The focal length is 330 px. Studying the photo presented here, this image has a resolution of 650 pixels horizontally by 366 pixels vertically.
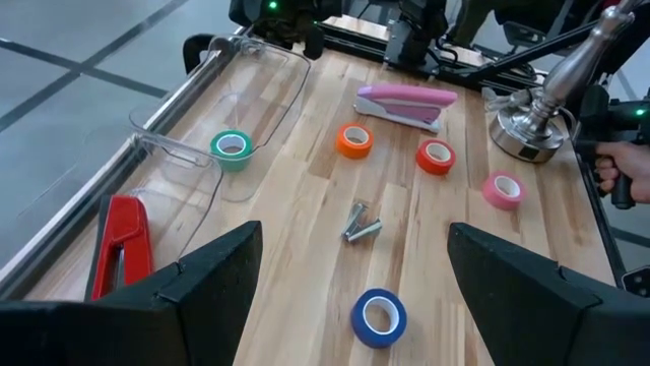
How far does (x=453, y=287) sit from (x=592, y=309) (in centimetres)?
41.5

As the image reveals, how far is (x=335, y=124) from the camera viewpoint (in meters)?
0.60

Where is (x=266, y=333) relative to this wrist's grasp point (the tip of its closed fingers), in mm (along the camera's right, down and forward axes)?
(-78, 148, 259)

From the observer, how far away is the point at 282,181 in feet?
1.66

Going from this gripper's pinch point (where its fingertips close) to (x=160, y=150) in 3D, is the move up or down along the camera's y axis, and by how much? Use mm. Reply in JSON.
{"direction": "up", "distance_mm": 73}

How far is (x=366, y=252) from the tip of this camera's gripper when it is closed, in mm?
352

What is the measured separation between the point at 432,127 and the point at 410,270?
30.3 cm

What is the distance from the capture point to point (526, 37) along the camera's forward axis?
200.1cm

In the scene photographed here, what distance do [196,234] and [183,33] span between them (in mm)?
2326

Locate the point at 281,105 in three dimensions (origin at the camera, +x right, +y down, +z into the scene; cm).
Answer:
(-8.5, -15.1, 61.8)

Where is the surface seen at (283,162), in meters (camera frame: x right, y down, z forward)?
(-0.070, -0.038, 0.530)

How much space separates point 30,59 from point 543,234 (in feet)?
8.54

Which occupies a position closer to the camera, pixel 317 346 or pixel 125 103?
pixel 317 346

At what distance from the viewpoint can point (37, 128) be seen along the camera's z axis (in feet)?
5.18

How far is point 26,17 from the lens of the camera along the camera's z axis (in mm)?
2137

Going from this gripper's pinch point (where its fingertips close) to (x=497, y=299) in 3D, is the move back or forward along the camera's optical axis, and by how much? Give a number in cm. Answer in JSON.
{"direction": "back", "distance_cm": 2.8}

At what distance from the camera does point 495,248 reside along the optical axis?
84mm

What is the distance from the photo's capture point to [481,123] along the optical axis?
0.67 metres

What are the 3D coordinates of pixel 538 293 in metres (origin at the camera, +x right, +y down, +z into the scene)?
(0.044, 0.022, 0.068)

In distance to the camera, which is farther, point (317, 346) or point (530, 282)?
point (317, 346)

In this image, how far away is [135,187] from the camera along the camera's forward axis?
1.512 feet

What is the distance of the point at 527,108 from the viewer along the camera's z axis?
631mm

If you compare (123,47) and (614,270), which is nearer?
(614,270)

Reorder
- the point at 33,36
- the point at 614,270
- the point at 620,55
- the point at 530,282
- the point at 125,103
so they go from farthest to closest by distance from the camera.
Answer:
1. the point at 33,36
2. the point at 125,103
3. the point at 620,55
4. the point at 614,270
5. the point at 530,282

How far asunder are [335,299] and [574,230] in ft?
1.36

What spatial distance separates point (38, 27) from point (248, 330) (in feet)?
8.93

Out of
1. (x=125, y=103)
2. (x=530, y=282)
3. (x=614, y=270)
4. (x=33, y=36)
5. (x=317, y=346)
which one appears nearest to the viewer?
(x=530, y=282)
